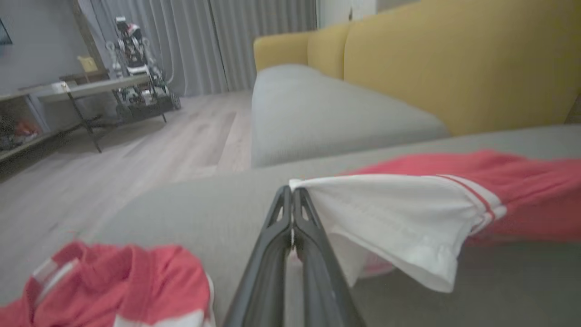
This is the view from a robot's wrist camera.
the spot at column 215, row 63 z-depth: 10.9 feet.
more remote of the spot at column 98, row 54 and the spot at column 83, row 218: The spot at column 98, row 54.
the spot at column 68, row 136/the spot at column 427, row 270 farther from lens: The spot at column 68, row 136.
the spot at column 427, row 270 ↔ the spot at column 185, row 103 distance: 11.1 feet.
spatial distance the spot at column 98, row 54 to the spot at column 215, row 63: 4.7 feet.
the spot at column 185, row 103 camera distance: 9.8 feet.
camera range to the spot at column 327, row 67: 5.9 feet.
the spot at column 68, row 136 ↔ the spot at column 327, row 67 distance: 8.6 feet.
